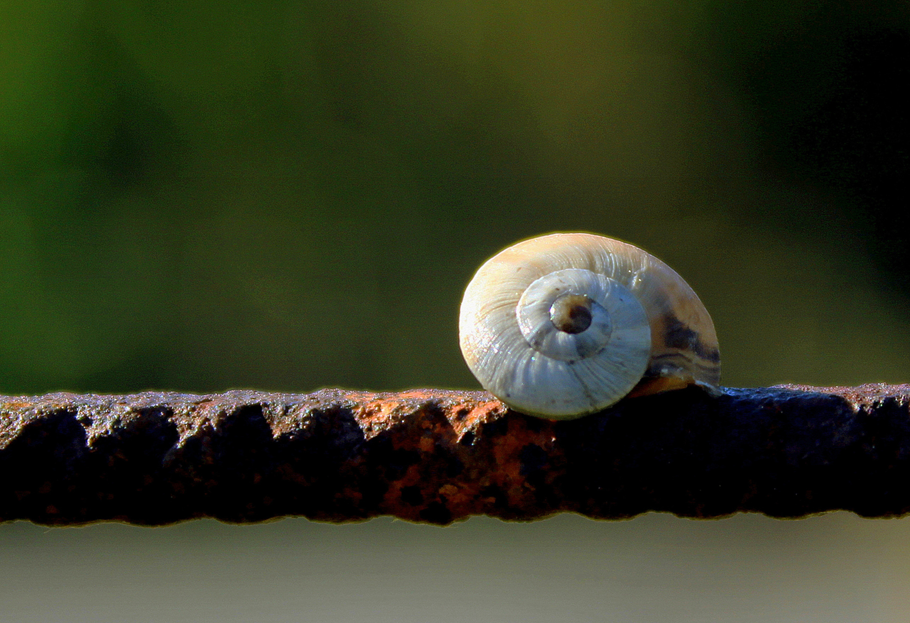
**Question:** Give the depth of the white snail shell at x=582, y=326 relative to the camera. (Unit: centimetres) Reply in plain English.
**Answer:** Relative to the camera, the white snail shell at x=582, y=326 sits at a depth of 8 cm.

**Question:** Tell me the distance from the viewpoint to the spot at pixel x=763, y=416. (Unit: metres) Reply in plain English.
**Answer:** The camera is separated from the spot at pixel x=763, y=416 by 0.08 m.

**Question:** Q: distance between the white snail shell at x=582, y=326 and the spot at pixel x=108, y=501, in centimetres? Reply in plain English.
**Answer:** The direct distance between the white snail shell at x=582, y=326 and the spot at pixel x=108, y=501 works out to 3 cm.

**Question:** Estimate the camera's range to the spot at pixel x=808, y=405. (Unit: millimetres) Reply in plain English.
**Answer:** From the lens, the spot at pixel x=808, y=405 is about 77 mm away.

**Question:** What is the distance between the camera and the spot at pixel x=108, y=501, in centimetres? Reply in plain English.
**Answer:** The spot at pixel x=108, y=501 lies at roughly 8 cm from the camera.

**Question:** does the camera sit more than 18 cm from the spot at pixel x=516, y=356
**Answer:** no

